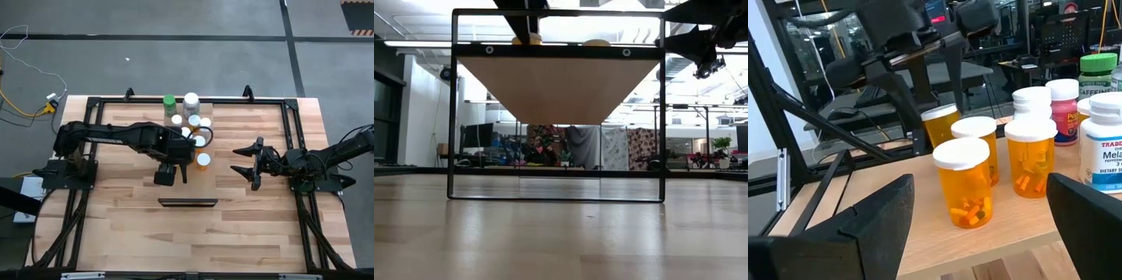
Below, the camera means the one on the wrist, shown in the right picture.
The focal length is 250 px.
| tool tip to the white melatonin bottle @ (x=1118, y=144) | 150 millimetres |
| lateral move to align with the orange bottle @ (x=963, y=183) | 9 millimetres to the left |
| axial distance tip to the orange bottle @ (x=963, y=183) | 73 millimetres |
